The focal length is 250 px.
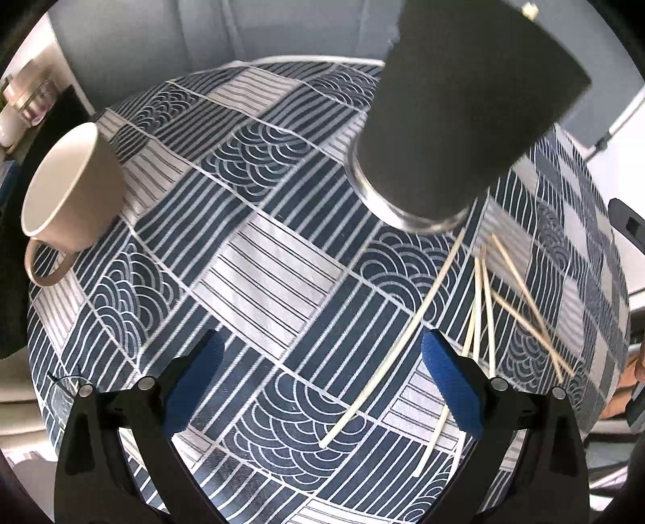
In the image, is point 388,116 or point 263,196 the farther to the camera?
point 263,196

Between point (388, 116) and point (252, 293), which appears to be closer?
point (388, 116)

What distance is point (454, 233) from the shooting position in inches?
7.14

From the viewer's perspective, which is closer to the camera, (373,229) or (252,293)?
(252,293)

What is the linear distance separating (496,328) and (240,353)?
194 millimetres

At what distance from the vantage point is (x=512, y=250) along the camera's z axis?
18.5 centimetres

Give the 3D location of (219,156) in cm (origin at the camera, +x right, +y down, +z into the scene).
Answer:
(-8.4, -8.7, 18.0)

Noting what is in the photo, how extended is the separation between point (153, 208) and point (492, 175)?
0.240 m

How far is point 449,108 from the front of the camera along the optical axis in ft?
0.283

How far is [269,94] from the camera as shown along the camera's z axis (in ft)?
0.692

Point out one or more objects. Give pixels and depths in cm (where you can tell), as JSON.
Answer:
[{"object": "dark metal tumbler", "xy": [456, 109], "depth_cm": 8.5}, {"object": "beige mug", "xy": [69, 181]}, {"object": "patterned tablecloth", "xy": [274, 278], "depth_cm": 15.7}]

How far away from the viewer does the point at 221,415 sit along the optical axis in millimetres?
126

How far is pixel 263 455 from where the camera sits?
0.120 metres

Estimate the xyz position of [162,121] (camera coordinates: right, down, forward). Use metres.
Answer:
(-0.165, -0.147, 0.189)

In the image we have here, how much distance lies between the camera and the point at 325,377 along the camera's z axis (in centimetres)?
14.1

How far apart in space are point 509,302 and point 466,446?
12.7 centimetres

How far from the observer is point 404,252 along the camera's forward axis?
6.75 inches

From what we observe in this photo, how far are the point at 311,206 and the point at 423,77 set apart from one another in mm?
115
